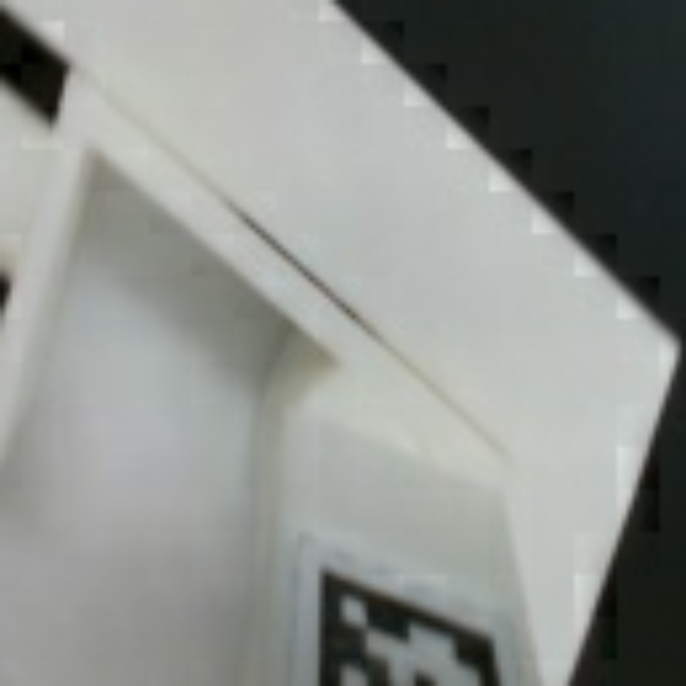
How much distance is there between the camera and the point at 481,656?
0.09 m

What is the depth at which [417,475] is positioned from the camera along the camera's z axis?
10.8 centimetres

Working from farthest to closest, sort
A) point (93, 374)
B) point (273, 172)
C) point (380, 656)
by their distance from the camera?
point (93, 374), point (273, 172), point (380, 656)

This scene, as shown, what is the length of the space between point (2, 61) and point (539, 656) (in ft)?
0.33

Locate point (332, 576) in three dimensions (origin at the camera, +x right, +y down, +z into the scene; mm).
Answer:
(-1, 14, 90)

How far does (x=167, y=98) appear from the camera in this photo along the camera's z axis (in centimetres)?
11.3

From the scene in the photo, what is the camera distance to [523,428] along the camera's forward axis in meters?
0.13

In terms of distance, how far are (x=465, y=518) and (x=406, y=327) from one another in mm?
22

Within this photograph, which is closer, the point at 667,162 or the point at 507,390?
the point at 507,390

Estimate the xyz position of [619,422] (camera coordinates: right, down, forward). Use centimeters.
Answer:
(4.3, 0.7, 12.9)

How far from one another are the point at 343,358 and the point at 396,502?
23 mm

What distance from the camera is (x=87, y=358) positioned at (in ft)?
0.47

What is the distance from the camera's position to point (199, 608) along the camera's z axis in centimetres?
15.3

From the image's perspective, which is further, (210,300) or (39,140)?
(210,300)

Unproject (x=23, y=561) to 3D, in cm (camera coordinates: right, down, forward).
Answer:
(-5.5, 2.1, 14.7)

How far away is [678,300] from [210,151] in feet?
0.31

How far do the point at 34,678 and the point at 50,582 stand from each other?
1.1cm

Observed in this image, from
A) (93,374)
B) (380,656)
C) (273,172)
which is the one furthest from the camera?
(93,374)

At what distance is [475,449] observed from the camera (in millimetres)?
126

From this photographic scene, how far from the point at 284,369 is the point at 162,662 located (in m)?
0.04

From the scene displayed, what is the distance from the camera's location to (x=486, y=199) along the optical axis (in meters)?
0.12

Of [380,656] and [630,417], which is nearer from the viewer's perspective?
[380,656]

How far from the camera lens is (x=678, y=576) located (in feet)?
0.55
